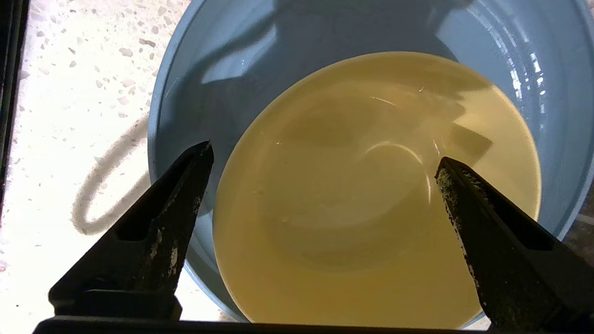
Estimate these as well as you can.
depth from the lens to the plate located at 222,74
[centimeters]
I'd say 12.8 cm.
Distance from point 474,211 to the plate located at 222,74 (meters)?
Around 0.108 m.
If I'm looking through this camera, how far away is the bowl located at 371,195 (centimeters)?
That's 14.7 cm.
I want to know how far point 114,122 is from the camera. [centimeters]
I'd estimate 14.1 cm.
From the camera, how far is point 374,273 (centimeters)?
Its depth is about 14.1 cm.
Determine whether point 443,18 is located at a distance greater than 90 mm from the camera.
yes
